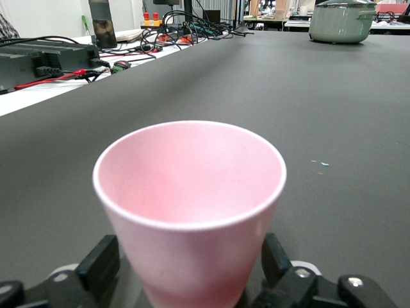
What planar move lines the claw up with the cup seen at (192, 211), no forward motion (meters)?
right 0.001 meters and up 0.027 meters

